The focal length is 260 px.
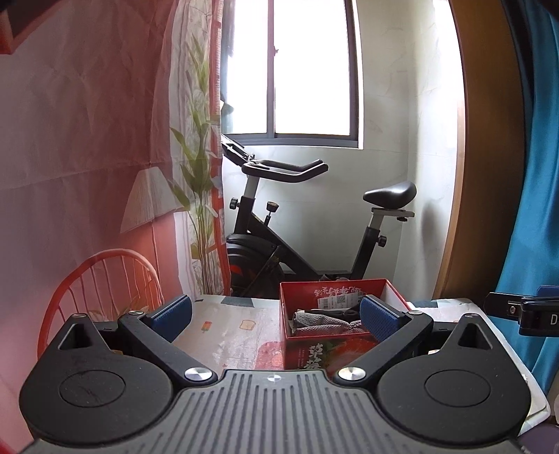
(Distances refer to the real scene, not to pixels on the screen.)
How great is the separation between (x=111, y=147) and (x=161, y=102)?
21.8cm

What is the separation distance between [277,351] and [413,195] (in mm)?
823

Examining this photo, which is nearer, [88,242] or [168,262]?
[88,242]

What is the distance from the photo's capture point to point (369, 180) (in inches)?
52.82

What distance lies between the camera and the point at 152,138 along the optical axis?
530mm

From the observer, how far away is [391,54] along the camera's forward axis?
1.09 meters

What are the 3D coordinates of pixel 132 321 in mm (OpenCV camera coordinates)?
(-54, 33, 86)

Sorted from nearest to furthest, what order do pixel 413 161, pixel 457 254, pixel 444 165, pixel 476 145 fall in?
pixel 476 145
pixel 457 254
pixel 444 165
pixel 413 161

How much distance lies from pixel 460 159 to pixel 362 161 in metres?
0.65

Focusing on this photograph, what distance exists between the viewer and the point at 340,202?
1.40m

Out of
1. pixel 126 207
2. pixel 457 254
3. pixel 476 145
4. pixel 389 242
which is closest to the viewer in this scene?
pixel 126 207

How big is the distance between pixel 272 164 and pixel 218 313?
85.4 centimetres

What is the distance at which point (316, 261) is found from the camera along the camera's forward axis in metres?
1.52

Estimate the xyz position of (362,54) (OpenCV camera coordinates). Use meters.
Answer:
(0.484, -1.000, 1.135)

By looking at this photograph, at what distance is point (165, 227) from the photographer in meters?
0.63

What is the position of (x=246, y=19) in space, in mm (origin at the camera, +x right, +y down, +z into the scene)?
(-183, -1420, 1276)

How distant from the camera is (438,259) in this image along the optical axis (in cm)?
90.0

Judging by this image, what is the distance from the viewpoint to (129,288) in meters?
0.48

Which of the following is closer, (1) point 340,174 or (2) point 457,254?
(2) point 457,254

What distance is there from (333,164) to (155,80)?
3.419ft

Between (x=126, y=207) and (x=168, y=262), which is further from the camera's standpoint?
(x=168, y=262)

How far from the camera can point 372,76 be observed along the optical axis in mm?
1168

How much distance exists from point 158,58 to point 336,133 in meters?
1.19
